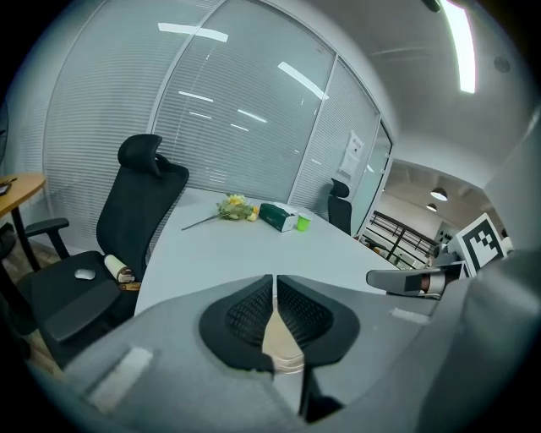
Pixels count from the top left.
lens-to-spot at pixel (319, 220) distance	922 mm
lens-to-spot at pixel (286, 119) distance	800 mm
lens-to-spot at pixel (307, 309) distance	68 mm
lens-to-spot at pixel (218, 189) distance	813 mm
